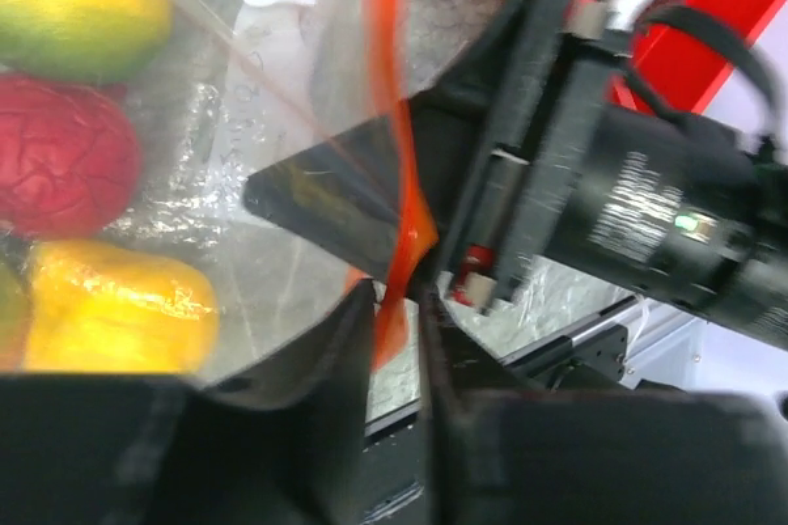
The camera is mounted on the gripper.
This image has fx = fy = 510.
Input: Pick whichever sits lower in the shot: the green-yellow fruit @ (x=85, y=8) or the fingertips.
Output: The fingertips
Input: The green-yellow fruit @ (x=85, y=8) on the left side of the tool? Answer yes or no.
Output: Yes
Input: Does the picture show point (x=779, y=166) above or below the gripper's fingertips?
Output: Above
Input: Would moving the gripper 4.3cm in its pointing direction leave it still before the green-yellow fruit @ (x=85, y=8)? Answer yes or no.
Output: Yes
